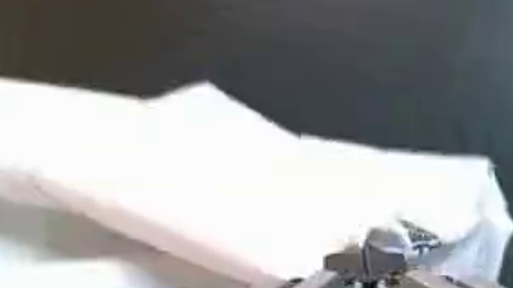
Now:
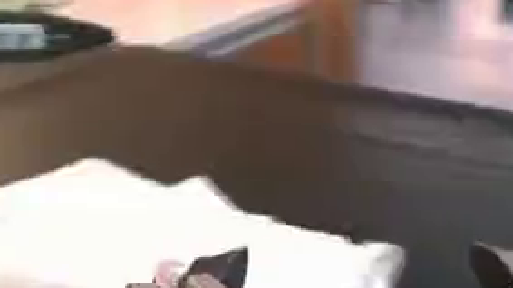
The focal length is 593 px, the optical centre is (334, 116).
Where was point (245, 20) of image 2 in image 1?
out of view
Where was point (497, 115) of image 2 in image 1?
out of view
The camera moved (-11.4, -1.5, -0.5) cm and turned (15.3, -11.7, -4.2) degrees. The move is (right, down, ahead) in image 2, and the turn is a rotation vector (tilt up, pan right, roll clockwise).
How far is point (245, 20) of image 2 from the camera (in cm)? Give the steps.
Same point in image 1: out of view, so can't triangulate
Depth by eye ≈ 106.2 cm
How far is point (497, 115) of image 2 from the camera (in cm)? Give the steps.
Same point in image 1: out of view, so can't triangulate
Depth by eye ≈ 61.6 cm
